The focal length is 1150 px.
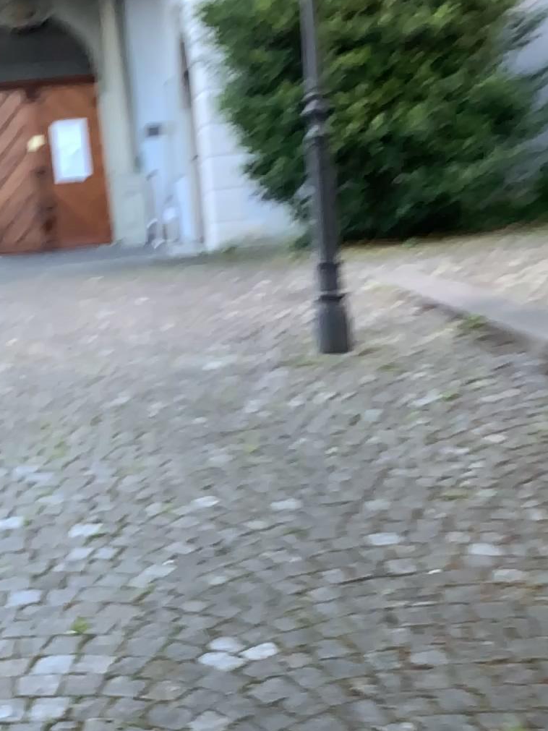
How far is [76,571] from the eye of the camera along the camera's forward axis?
10.6ft

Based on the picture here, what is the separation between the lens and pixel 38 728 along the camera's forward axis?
2402 mm

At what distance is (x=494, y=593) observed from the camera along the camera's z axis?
9.76 feet

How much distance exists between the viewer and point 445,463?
404cm

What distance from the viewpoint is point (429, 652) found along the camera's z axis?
2.67m

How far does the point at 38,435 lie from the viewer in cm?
470

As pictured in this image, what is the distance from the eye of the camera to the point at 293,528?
3.50 m

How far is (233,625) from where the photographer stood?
2852 millimetres

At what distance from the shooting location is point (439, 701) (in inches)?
96.3
